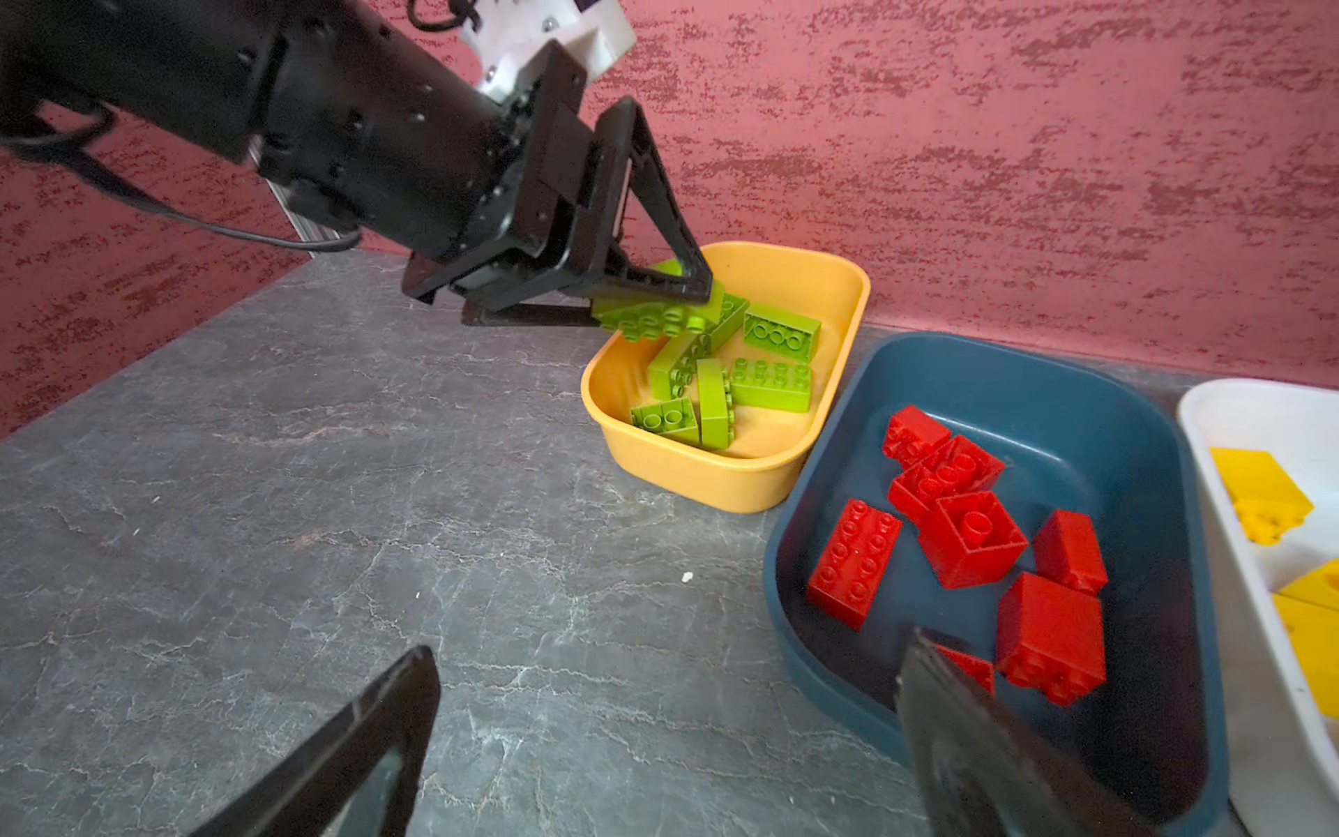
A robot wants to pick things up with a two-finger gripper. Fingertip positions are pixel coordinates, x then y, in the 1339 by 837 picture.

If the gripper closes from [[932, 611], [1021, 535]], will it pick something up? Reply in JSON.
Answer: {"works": true}

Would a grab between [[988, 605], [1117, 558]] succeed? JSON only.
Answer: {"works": false, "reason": "slips"}

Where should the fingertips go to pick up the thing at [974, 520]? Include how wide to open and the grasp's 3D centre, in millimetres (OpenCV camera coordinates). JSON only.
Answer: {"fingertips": [[915, 504], [1015, 611]], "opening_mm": 69, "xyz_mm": [171, 79, 268]}

